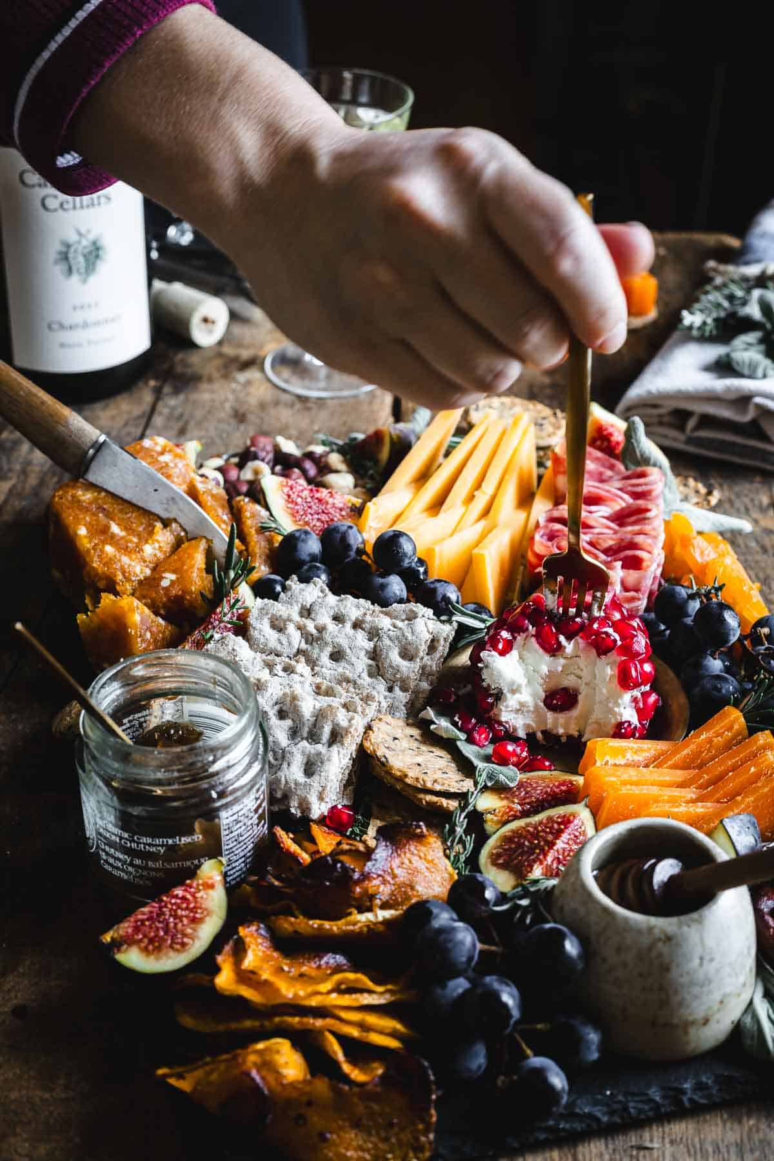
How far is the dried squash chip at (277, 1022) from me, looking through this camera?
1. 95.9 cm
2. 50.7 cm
2
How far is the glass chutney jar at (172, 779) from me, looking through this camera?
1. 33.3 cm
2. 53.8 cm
2
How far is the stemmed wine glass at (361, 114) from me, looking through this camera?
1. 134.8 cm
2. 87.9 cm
2
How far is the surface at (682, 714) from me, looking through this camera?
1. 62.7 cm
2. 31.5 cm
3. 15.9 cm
1
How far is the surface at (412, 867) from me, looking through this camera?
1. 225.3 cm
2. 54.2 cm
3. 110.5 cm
2
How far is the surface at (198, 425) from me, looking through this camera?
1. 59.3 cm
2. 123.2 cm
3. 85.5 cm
3
